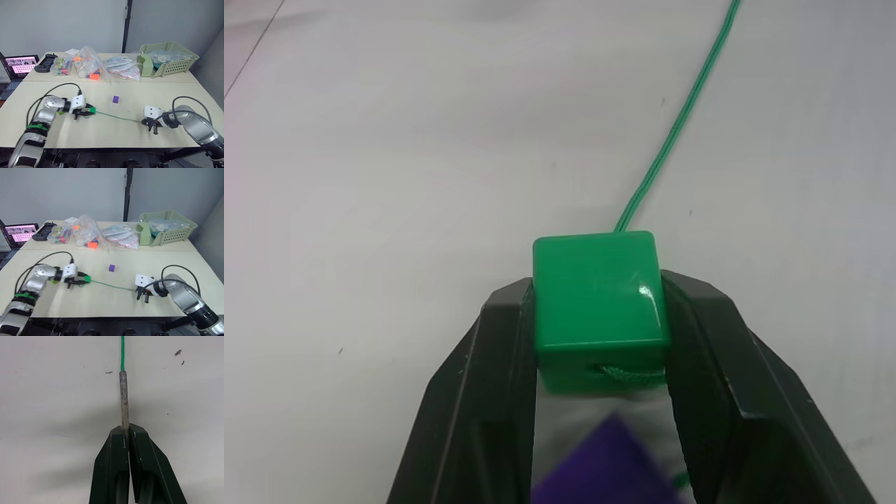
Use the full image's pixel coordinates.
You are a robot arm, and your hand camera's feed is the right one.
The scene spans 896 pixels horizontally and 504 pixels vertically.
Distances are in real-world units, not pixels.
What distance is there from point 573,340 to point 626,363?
1.3cm

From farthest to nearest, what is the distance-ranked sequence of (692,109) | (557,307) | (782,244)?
(692,109) > (782,244) > (557,307)

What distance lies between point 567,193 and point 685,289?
6.4 centimetres

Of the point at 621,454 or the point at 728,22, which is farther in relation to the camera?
the point at 728,22

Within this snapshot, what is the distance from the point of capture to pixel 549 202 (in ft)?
0.441

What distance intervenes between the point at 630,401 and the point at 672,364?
0.068ft

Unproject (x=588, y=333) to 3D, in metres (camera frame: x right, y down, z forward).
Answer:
(0.006, 0.016, 0.081)

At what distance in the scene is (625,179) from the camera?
0.132 metres

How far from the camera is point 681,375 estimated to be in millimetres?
76

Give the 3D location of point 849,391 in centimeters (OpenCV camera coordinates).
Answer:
(6.8, 3.3, 9.6)

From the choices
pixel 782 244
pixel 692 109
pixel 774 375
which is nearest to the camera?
pixel 774 375

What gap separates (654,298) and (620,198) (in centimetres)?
5.1

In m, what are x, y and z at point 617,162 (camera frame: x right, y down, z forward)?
(0.019, -0.029, 0.135)

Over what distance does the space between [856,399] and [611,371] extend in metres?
0.059

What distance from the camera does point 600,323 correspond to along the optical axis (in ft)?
0.270

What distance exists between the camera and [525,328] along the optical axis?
76 millimetres

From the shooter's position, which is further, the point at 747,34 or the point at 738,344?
the point at 747,34

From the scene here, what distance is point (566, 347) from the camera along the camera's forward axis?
8.1cm

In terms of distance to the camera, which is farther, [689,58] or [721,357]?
[689,58]

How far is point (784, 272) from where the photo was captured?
110 millimetres

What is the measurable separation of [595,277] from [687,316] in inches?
0.87

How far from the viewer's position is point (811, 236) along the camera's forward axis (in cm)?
11.2

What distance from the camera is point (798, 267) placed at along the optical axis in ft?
0.362
